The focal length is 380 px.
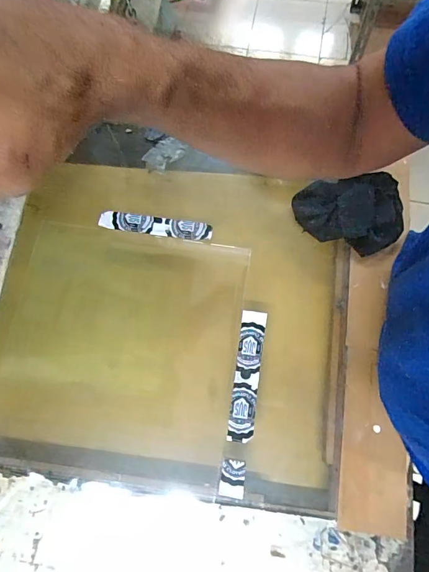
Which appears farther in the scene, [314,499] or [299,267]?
[299,267]

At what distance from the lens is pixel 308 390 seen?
52.0cm

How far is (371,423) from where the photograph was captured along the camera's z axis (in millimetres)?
463

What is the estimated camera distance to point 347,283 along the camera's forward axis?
1.662 feet

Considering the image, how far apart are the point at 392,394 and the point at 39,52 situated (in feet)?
1.159

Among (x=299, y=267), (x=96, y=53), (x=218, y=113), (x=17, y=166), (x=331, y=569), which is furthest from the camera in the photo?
(x=299, y=267)

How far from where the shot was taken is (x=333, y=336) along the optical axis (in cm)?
49.4

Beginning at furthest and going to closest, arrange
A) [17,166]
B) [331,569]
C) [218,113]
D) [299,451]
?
[299,451] > [331,569] > [218,113] > [17,166]

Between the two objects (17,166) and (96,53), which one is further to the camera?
(96,53)

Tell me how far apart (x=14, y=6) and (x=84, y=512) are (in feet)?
1.592

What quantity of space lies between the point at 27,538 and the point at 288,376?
14.41 inches

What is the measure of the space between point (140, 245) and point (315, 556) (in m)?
0.442

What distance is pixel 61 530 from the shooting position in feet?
1.462

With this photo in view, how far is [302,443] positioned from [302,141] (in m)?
0.384

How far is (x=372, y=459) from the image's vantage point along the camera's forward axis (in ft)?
1.482

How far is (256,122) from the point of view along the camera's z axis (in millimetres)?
242

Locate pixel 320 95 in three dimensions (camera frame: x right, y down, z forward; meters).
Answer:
(0.074, -0.133, 0.266)

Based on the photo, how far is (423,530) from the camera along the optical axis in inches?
17.27

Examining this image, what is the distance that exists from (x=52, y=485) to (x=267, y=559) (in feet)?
0.857

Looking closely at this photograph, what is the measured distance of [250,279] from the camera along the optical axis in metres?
0.564

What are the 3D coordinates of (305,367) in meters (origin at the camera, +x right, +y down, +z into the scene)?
(0.124, 0.111, 0.527)

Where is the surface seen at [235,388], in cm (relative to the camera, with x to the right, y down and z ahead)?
(2.6, 12.7, 47.9)

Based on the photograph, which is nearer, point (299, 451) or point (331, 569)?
point (331, 569)
